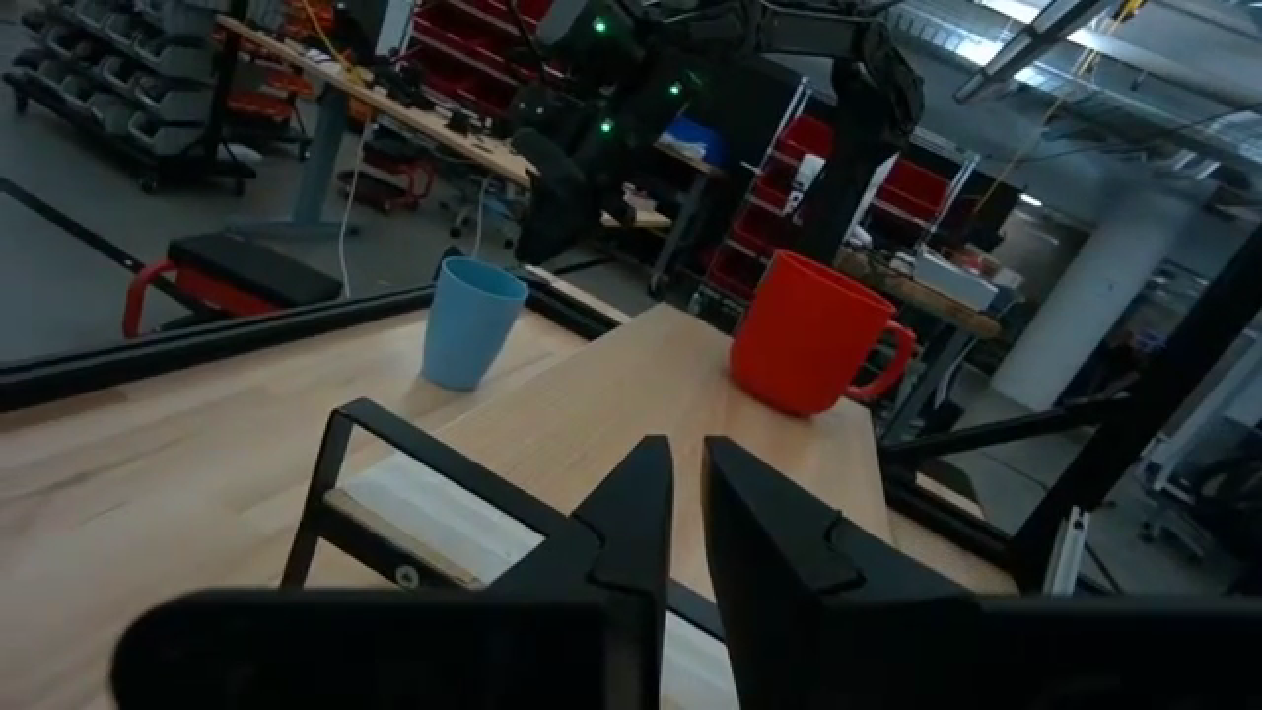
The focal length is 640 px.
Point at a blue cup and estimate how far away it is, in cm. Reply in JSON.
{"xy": [480, 294], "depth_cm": 55.4}
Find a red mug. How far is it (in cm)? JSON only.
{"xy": [817, 318], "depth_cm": 40.9}
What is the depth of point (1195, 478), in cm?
354.3
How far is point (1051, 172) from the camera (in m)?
4.055
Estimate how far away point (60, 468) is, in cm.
32.8
